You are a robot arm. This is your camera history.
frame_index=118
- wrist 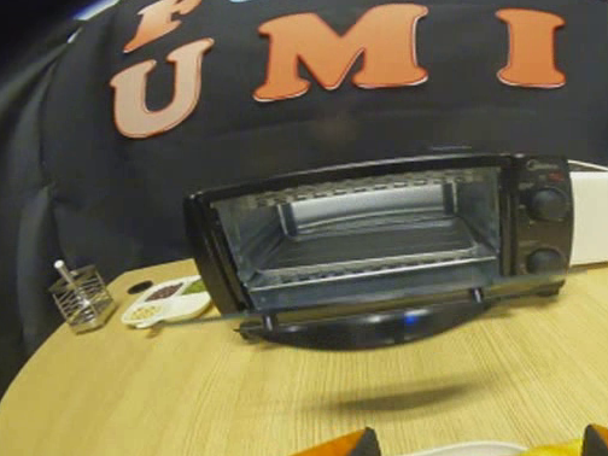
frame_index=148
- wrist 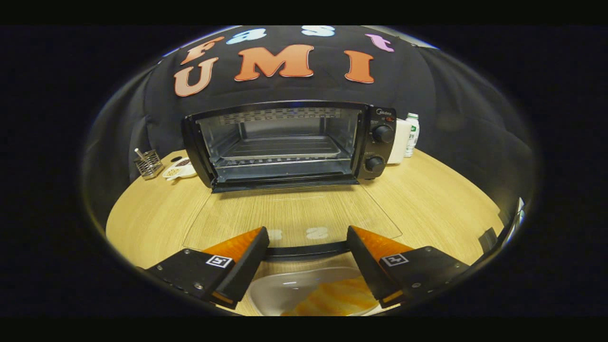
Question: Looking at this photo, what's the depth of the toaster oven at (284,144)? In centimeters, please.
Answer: The camera is 37.6 cm from the toaster oven at (284,144).

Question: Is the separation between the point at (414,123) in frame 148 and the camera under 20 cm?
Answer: no

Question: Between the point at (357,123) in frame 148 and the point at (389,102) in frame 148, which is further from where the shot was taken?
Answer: The point at (389,102) in frame 148 is more distant.

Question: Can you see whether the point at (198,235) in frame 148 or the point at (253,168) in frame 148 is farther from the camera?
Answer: The more distant is the point at (253,168) in frame 148.

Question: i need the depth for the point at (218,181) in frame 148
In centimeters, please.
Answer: 28.1 cm from the camera.

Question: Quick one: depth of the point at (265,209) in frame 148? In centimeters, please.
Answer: About 26.5 cm from the camera.

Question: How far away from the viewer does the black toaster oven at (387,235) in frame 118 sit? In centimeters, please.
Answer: Depth: 52.8 cm.

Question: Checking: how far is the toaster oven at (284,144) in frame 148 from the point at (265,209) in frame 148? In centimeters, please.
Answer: Close to 19.6 cm.

